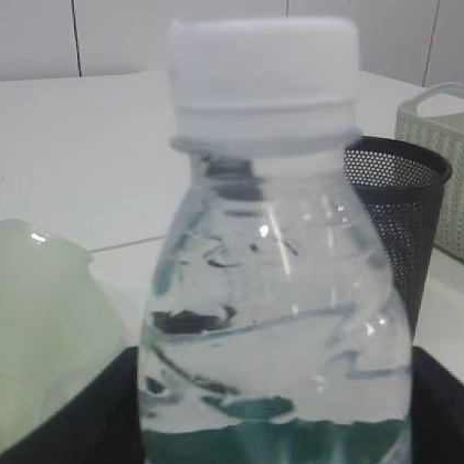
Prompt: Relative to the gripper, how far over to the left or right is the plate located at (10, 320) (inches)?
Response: left: 5.0 in

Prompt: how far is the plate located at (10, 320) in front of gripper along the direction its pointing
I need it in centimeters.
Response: 13.6 cm

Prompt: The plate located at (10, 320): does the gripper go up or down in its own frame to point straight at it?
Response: down

